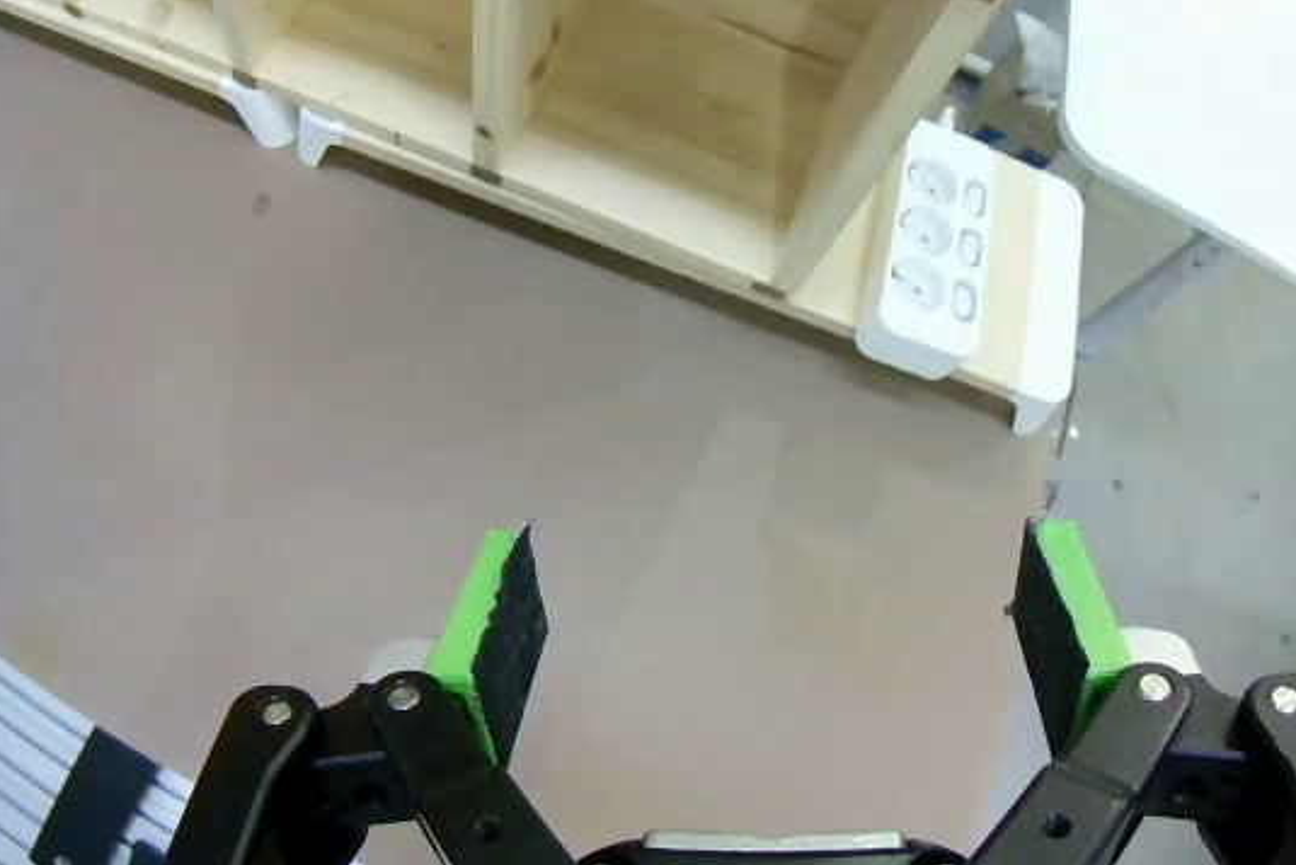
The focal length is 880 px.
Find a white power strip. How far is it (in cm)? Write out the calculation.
Pixel: (926, 296)
Endpoints: (872, 240), (989, 260)
Size in the image = √((989 − 872)² + (260 − 240)²) = 119 px
Real size ≈ 7.8 cm
Distance from the camera = focal length × real size / size in the image = 880 × 7.8 / 119 = 57.7 cm
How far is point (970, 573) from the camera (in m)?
0.562
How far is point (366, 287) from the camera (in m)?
0.529
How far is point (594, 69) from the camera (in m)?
0.567
